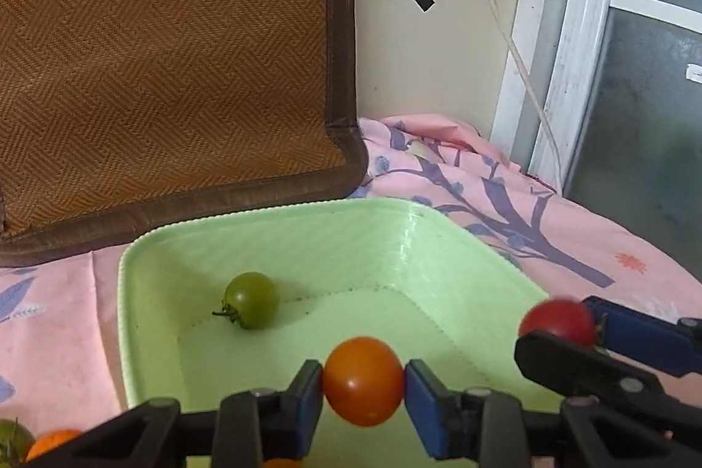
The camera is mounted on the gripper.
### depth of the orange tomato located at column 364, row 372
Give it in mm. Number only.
135

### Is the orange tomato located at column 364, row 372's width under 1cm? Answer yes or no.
no

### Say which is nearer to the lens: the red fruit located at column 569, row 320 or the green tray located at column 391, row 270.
red fruit

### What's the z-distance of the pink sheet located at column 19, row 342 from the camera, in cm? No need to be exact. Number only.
19

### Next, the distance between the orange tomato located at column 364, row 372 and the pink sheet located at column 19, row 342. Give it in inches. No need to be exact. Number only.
8

